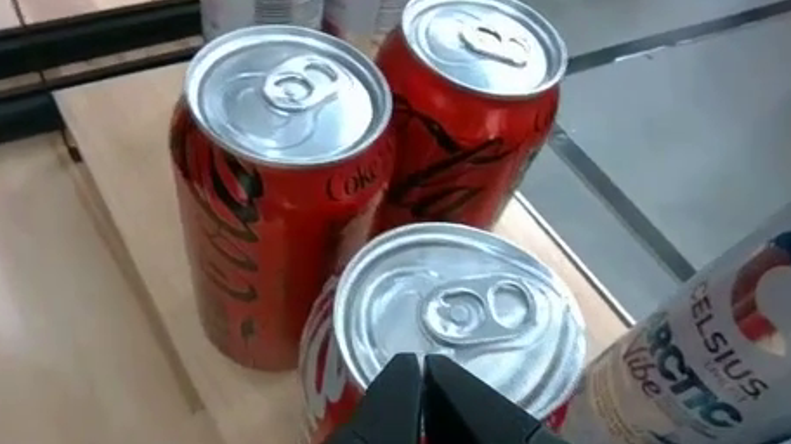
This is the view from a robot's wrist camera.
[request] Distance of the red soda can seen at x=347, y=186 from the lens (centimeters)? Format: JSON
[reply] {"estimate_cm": 15}
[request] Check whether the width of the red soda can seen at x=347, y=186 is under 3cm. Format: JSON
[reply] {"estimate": false}
